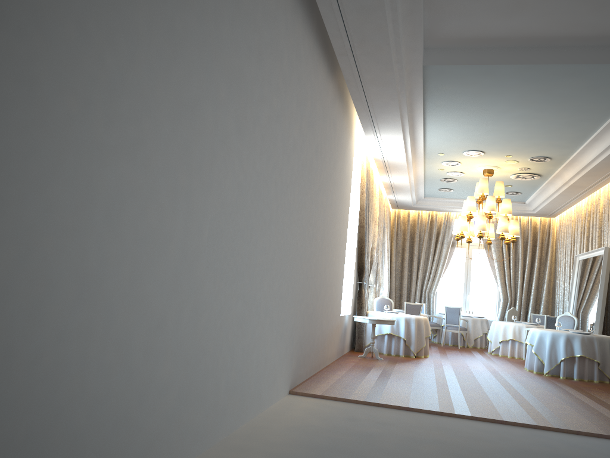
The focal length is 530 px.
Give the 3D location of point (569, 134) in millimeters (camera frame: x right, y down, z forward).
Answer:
(4665, -1667, 9328)

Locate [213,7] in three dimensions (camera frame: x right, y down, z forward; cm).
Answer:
(-60, -145, 347)

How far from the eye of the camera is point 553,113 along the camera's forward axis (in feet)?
27.6

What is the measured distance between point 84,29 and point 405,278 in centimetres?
1544

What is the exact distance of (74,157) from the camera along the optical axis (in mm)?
2223

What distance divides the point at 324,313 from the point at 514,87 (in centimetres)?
429

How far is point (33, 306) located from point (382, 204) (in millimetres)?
13032

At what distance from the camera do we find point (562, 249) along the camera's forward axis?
15383mm

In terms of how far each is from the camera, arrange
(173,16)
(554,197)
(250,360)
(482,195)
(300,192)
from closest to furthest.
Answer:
(173,16) < (250,360) < (300,192) < (482,195) < (554,197)

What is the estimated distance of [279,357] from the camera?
5623mm

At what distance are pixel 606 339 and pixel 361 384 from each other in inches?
219

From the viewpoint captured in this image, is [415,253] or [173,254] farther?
[415,253]

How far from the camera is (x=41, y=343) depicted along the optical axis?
2.11m

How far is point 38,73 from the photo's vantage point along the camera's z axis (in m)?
2.00

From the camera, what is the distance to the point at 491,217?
37.7ft

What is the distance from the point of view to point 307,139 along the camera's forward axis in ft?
20.5

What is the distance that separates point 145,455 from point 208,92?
2246 mm

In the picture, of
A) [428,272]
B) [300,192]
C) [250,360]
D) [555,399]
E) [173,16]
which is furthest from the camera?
[428,272]

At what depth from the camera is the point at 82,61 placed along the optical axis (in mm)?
2235

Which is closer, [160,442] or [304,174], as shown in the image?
[160,442]

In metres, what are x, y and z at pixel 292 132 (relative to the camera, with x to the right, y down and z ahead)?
(-0.13, -1.02, 5.58)

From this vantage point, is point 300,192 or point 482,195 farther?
point 482,195

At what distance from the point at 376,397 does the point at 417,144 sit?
5877 millimetres
